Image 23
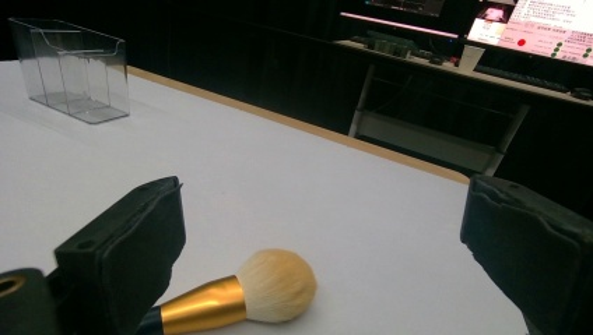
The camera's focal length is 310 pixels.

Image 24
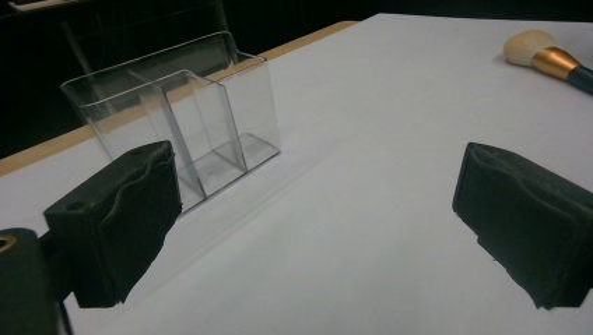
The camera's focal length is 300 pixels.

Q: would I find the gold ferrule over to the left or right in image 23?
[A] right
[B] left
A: B
